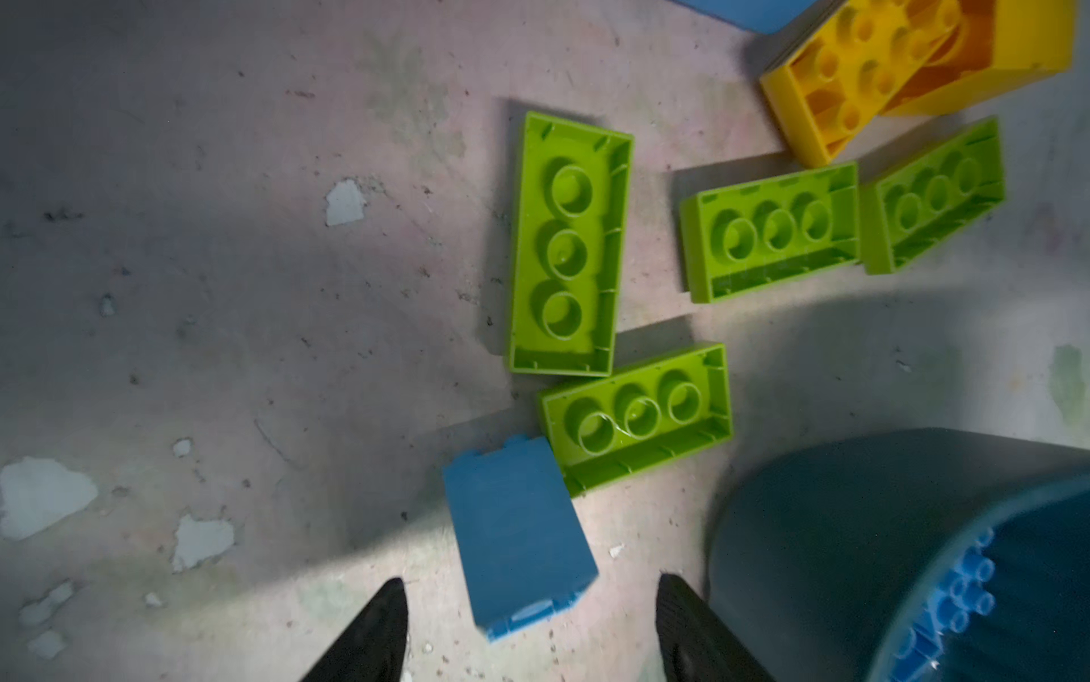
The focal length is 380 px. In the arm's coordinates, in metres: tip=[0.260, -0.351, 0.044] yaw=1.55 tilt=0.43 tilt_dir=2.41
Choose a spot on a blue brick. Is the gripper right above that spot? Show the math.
Blue brick: at (518, 532)
Going straight down, the gripper lands at: (529, 591)
Gap right in the picture ≈ 0.000 m
Gap up in the picture ≈ 0.011 m
Picture right, in the arm's axes = (cos(yaw), sin(yaw)) = (cos(1.55), sin(1.55)) = (0.021, 1.000)
Picture up, in the arm's axes = (-sin(yaw), cos(yaw)) = (-1.000, 0.021)
Move = gap right × picture right + gap up × picture up = 0.000 × (0.021, 1.000) + 0.011 × (-1.000, 0.021) = (-0.011, 0.000) m
New position = tip + move = (0.260, -0.351) + (-0.011, 0.000) = (0.249, -0.351) m
Distance to move = √((-0.011)² + 0.000²) = 0.011 m
Lined up (within 0.02 m)? 0.011 < 0.02, so yes
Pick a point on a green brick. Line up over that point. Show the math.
Green brick: at (637, 414)
Going straight down, the gripper lands at: (529, 591)
Gap right in the picture ≈ 0.045 m
Gap up in the picture ≈ 0.032 m
Picture right, in the arm's axes = (cos(yaw), sin(yaw)) = (cos(1.55), sin(1.55)) = (0.021, 1.000)
Picture up, in the arm's axes = (-sin(yaw), cos(yaw)) = (-1.000, 0.021)
Move = gap right × picture right + gap up × picture up = 0.045 × (0.021, 1.000) + 0.032 × (-1.000, 0.021) = (-0.031, 0.046) m
New position = tip + move = (0.260, -0.351) + (-0.031, 0.046) = (0.229, -0.305) m
Distance to move = √((-0.031)² + 0.046²) = 0.055 m
Lined up before the move (within 0.02 m)? 0.055 ≥ 0.02, so no
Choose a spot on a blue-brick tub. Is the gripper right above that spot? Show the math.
Blue-brick tub: at (826, 532)
Going straight down, the gripper lands at: (529, 591)
Gap right in the picture ≈ 0.089 m
Gap up in the picture ≈ 0.004 m
Picture right, in the arm's axes = (cos(yaw), sin(yaw)) = (cos(1.55), sin(1.55)) = (0.021, 1.000)
Picture up, in the arm's axes = (-sin(yaw), cos(yaw)) = (-1.000, 0.021)
Move = gap right × picture right + gap up × picture up = 0.089 × (0.021, 1.000) + 0.004 × (-1.000, 0.021) = (-0.002, 0.089) m
New position = tip + move = (0.260, -0.351) + (-0.002, 0.089) = (0.258, -0.262) m
Distance to move = √((-0.002)² + 0.089²) = 0.089 m
Lined up (within 0.02 m)? 0.089 ≥ 0.02, so no
